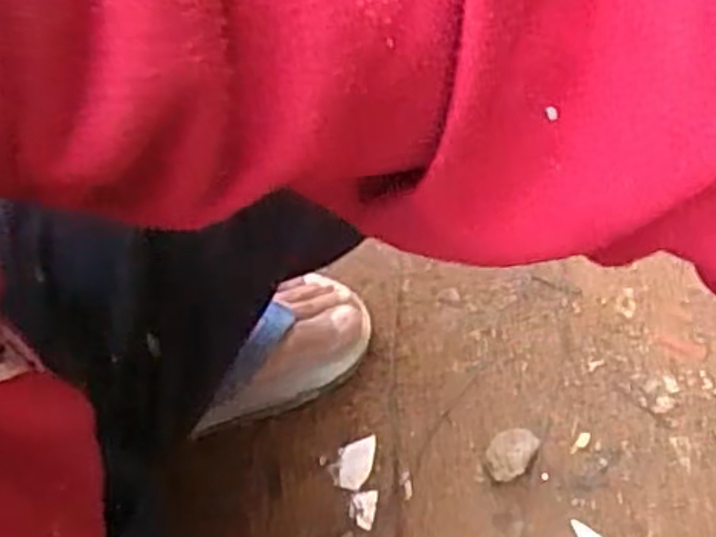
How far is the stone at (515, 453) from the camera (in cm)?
58.3
